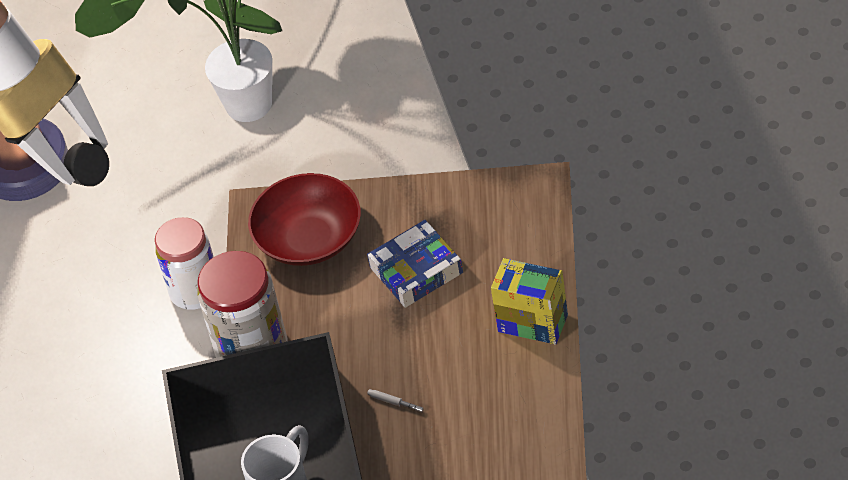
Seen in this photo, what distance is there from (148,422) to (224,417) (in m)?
0.09

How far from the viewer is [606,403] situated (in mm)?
4323

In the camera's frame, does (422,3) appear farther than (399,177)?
Yes

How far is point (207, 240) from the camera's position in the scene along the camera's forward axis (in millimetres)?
3339

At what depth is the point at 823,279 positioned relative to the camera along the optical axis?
174.07 inches

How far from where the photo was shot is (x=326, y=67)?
11.851ft

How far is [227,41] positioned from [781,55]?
4.922 feet

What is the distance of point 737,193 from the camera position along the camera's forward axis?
4.55 m

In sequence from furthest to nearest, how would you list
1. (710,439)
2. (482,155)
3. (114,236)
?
(482,155) → (710,439) → (114,236)

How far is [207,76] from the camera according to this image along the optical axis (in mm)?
3521

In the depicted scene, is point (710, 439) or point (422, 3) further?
point (422, 3)

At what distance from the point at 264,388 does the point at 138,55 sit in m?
0.58

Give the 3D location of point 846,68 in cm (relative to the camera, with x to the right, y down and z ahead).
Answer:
(71.1, -28.8, 468.7)

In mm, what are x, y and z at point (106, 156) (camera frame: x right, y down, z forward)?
(-352, -93, 3091)

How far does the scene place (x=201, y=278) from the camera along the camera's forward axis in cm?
323.7

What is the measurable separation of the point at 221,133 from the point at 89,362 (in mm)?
377

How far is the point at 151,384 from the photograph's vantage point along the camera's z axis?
10.923 feet

